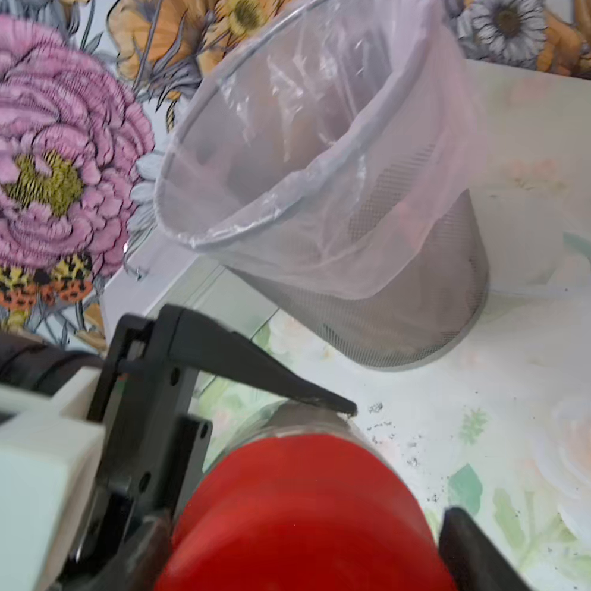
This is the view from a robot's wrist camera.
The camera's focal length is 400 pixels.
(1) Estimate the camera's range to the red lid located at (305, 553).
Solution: 0.070 meters
